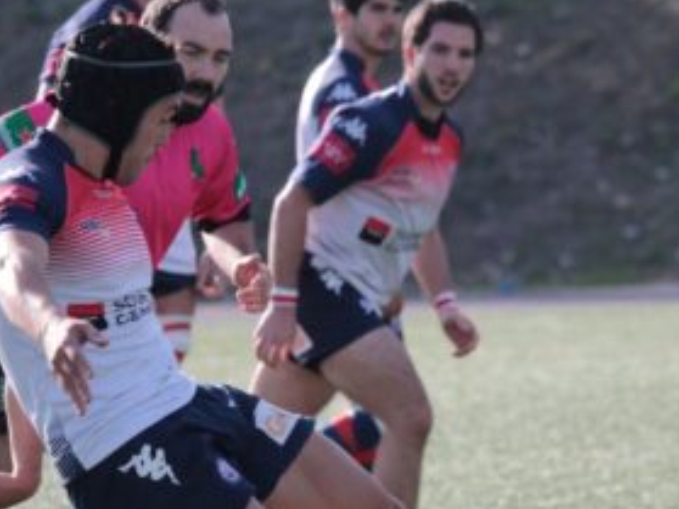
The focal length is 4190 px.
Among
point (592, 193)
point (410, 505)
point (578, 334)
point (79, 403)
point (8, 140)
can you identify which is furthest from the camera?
point (592, 193)

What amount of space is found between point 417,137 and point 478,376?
16.0 meters

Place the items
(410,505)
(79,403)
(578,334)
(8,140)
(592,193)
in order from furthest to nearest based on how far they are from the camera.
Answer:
(592,193) → (578,334) → (410,505) → (8,140) → (79,403)

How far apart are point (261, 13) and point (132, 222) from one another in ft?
164

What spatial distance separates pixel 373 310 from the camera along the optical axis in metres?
14.7

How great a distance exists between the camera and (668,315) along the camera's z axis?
39.0m

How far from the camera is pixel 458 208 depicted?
52536 millimetres

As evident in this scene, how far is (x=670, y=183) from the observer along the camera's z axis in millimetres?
52029

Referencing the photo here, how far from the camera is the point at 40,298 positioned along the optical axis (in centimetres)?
834

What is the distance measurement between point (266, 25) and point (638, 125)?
688 cm

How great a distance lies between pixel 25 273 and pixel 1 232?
1.03ft

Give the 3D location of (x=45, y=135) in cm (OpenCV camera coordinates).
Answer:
(-66, -27, 940)

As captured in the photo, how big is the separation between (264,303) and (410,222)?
385 cm

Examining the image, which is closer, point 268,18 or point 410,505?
point 410,505

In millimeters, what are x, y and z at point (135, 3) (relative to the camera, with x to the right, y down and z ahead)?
(-744, -912, 15295)

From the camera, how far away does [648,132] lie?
53.9 metres

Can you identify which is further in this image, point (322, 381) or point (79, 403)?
point (322, 381)

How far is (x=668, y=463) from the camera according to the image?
21.2 m

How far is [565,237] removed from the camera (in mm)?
50663

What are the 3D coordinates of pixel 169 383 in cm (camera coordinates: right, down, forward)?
(-38, 28, 924)

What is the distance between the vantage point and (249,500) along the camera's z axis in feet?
29.6

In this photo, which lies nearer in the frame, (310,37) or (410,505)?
(410,505)

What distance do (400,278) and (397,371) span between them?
2.33ft
